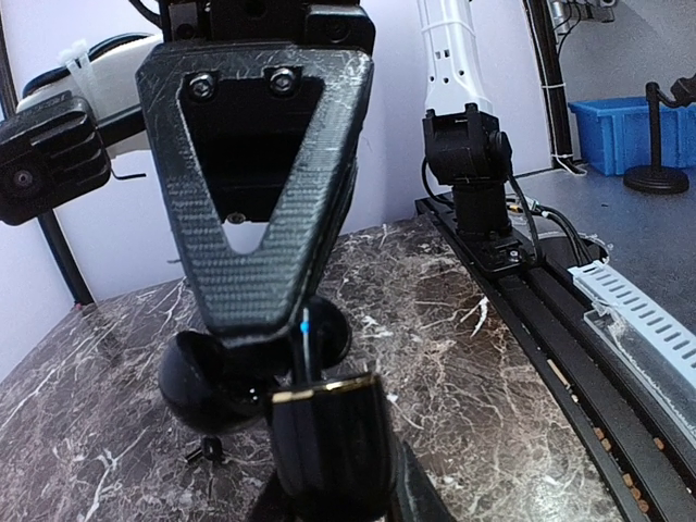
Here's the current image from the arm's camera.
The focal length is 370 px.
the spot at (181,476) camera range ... 21.5 centimeters.
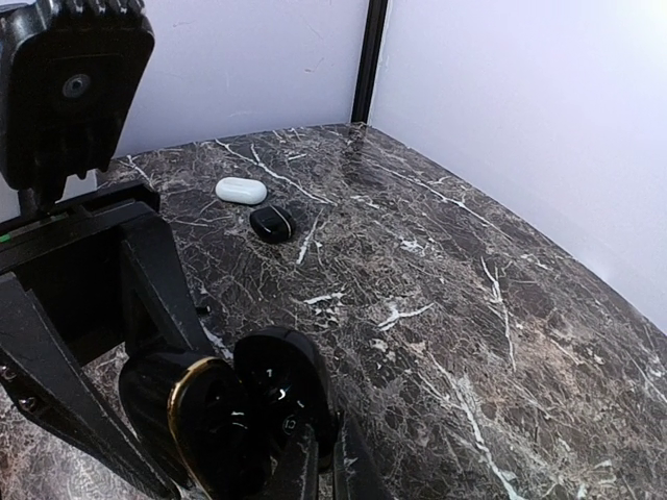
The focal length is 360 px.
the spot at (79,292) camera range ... 11.0 centimeters.
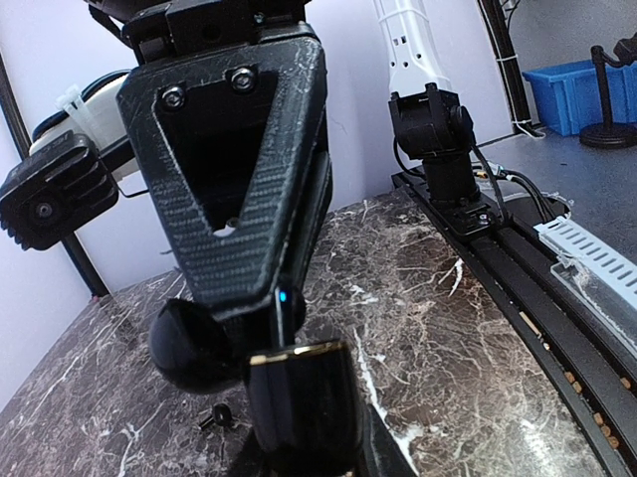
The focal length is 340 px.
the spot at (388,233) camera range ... 42.4 centimeters.
